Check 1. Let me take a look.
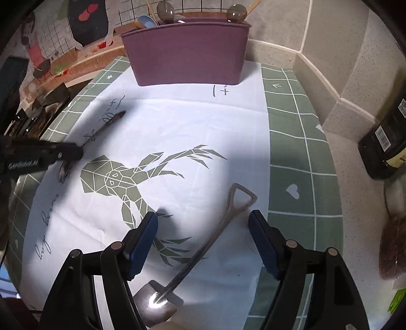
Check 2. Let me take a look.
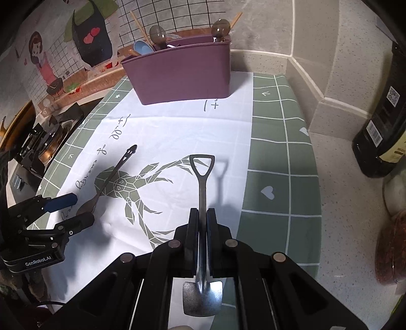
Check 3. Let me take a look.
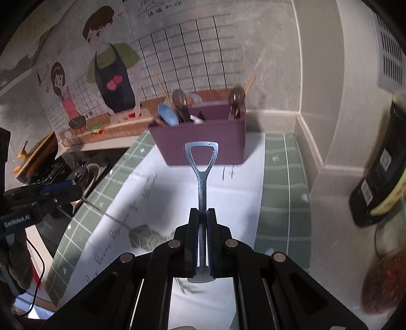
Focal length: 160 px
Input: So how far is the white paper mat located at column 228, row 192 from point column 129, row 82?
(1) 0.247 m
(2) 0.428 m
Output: 2
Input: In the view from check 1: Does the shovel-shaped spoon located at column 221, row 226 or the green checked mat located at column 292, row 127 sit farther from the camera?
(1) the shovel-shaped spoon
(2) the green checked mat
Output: 2
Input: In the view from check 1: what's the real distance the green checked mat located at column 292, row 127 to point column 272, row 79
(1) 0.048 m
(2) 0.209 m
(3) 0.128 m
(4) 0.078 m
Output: 3
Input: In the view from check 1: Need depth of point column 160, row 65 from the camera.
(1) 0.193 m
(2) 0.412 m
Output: 1
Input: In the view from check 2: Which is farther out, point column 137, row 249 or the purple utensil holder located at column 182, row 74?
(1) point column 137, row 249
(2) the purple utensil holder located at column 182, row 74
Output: 2
